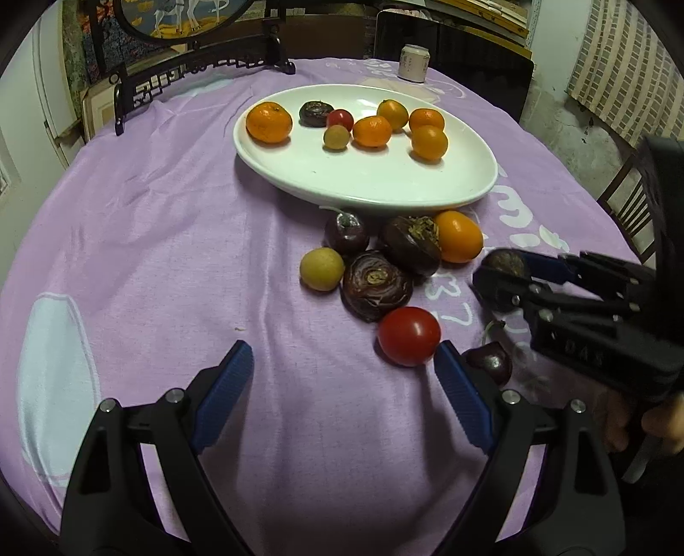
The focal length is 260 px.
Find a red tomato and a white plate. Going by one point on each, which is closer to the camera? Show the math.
Red tomato: pixel (409, 335), depth ≈ 11.6 cm
White plate: pixel (383, 180), depth ≈ 21.0 cm
Compare the depths: 11.6 < 21.0
Closer: red tomato
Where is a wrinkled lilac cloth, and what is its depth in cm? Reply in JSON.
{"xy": [176, 252], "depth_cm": 15.5}
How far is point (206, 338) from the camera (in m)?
0.13
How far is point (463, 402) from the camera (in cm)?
8.1
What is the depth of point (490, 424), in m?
0.06
